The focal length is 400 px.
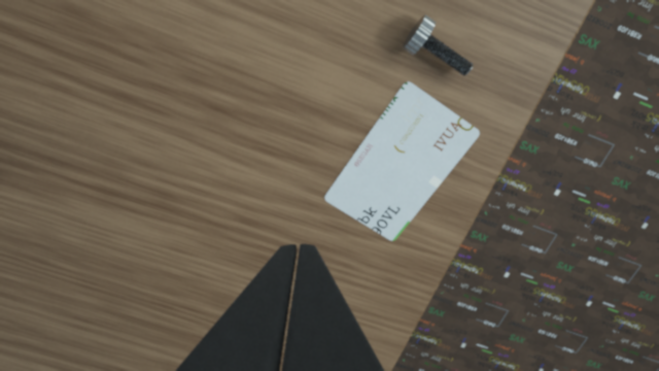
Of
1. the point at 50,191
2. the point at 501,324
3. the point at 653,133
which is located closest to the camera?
the point at 50,191

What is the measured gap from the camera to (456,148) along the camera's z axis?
0.24 meters

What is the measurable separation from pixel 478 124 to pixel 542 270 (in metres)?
1.27

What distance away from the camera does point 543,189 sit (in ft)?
3.99

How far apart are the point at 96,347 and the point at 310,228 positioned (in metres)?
0.19

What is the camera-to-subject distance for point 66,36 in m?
0.22

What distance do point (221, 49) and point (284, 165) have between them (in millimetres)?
73

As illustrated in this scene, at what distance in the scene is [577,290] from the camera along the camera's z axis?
1.33 m

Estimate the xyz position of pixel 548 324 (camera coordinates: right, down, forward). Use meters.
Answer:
(0.750, 0.475, 1.383)

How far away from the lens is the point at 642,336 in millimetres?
1393

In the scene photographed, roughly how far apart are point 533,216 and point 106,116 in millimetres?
1274

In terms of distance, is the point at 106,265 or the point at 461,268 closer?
the point at 106,265

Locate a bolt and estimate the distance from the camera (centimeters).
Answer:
[436,46], 20.7 centimeters

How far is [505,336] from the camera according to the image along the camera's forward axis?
1.40 metres

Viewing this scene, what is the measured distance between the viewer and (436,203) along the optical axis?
0.25 meters

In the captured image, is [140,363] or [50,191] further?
[140,363]

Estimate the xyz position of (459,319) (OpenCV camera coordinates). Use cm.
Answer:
(44.7, 46.1, 138.4)

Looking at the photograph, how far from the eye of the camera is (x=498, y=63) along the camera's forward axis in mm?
221

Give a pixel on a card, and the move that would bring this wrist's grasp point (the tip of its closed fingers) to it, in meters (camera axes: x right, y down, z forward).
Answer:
(402, 162), offset (0.052, -0.032, 0.125)
